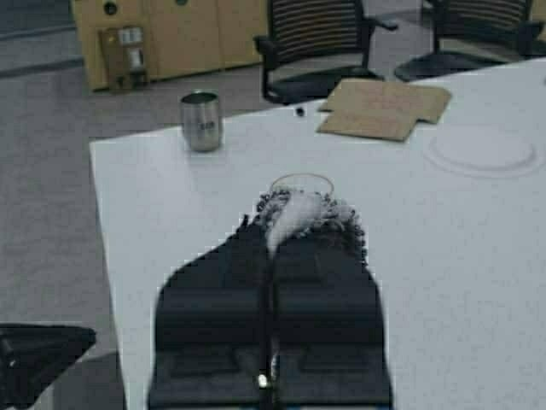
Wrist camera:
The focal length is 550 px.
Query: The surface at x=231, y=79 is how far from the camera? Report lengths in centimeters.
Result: about 402.0 cm
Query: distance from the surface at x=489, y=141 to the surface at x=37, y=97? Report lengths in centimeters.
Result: about 367.4 cm
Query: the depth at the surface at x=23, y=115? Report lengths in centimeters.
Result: about 363.1 cm
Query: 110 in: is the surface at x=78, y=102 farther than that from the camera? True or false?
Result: true
